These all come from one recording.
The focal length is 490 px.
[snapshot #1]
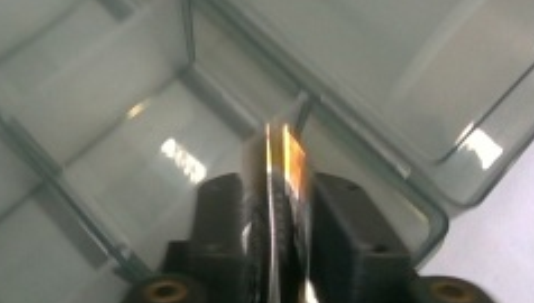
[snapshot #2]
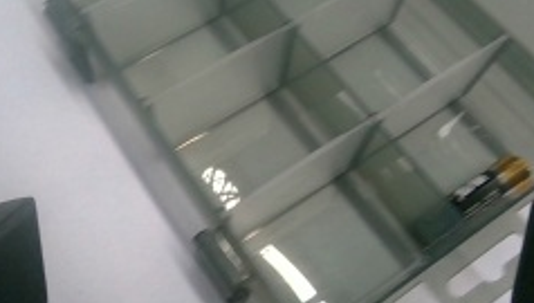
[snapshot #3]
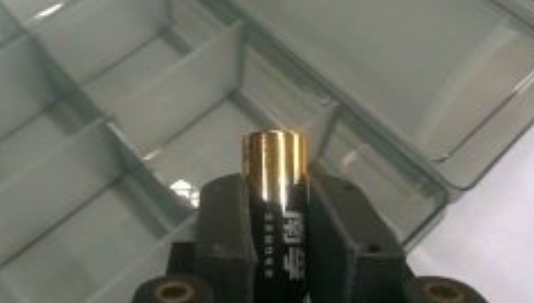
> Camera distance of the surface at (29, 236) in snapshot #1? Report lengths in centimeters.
Around 14.9 cm.
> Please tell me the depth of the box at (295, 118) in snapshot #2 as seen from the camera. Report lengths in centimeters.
Around 21.5 cm.
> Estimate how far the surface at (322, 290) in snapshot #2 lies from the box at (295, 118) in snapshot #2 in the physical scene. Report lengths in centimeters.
Around 7.5 cm.
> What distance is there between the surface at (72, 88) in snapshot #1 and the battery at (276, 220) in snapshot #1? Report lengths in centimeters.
Around 7.6 cm.
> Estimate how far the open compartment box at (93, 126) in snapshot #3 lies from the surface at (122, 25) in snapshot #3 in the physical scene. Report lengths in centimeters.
Around 6.9 cm.
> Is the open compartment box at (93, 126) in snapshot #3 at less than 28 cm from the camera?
Yes.
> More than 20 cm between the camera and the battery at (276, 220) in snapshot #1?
No.
